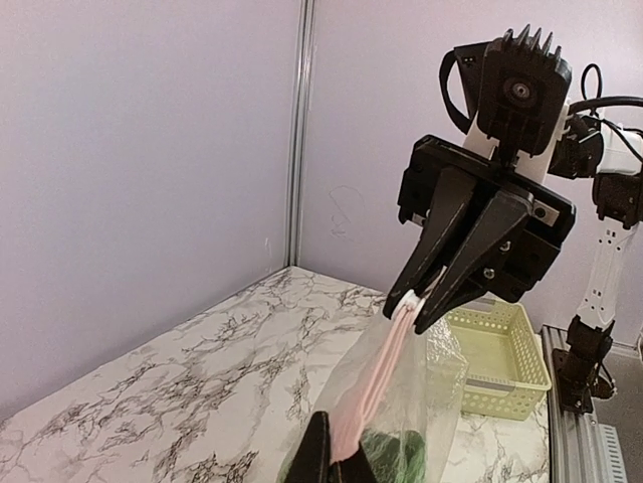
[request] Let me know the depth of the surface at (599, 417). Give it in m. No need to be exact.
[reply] The surface at (599, 417) sits about 0.41 m away.
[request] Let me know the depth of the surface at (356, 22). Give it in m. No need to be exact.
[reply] The surface at (356, 22) sits about 0.75 m away.
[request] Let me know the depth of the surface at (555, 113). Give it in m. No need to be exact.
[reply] The surface at (555, 113) sits about 0.11 m away.
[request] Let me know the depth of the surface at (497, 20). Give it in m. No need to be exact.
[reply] The surface at (497, 20) sits about 0.59 m away.
